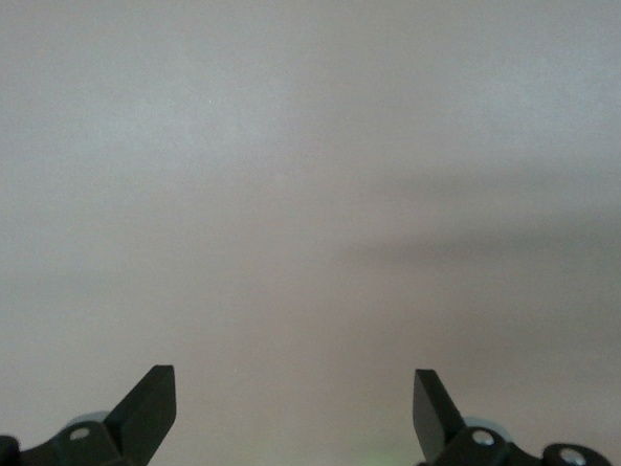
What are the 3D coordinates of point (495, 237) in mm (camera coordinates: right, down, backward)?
(270, 6, -583)

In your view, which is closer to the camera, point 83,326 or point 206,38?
point 206,38

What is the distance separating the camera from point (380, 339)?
0.618 meters

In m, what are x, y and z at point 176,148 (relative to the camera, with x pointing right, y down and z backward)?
(-0.187, -0.118, -0.572)

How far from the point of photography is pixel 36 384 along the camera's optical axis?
648 millimetres

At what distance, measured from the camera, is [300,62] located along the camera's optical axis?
0.545m

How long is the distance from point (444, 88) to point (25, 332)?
719 millimetres

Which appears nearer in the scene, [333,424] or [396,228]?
[396,228]

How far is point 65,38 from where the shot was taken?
1.797ft

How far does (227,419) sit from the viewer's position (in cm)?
65.2

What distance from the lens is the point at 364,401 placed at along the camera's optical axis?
63.9cm

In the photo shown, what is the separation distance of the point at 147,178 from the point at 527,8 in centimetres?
56.2

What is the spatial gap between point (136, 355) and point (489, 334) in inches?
21.57

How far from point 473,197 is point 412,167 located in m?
0.100

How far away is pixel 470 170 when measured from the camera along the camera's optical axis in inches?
22.29

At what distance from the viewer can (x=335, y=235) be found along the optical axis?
58.9cm

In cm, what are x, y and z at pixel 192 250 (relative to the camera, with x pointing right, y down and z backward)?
(-17.3, 2.6, -60.0)

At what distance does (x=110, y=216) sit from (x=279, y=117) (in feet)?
0.927

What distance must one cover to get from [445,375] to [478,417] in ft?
0.309

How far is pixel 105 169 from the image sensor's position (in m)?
0.580

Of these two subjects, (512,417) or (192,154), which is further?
(512,417)
